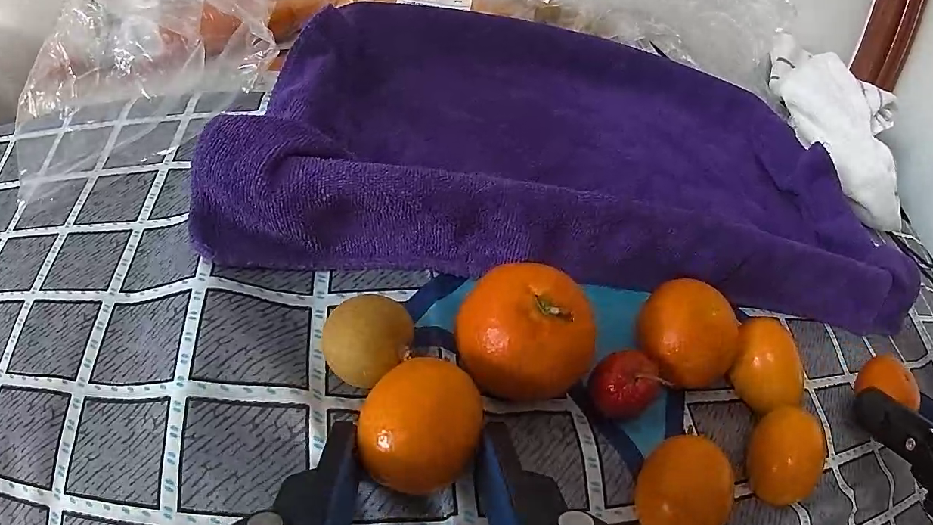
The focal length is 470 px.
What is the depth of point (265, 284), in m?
0.156
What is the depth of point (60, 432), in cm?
11.4
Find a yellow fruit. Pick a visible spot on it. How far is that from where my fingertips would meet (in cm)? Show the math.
Where the fingertips would meet: at (418, 438), depth ≈ 13.1 cm
Yellow fruit: at (369, 329), depth ≈ 12.7 cm
Ahead = object depth − fingertip depth = 12.7 − 13.1 = -0.4 cm
Right of the fingertips ≈ -1.3 cm
Down from the fingertips ≈ -3.1 cm
Total distance = √(ahead² + right² + down²) = √((-0.4)² + (-1.3)² + (-3.1)²) = 3.4 cm
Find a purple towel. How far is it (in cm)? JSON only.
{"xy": [453, 141], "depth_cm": 21.4}
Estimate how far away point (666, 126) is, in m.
0.264
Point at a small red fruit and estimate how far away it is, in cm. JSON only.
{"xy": [624, 380], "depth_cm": 13.1}
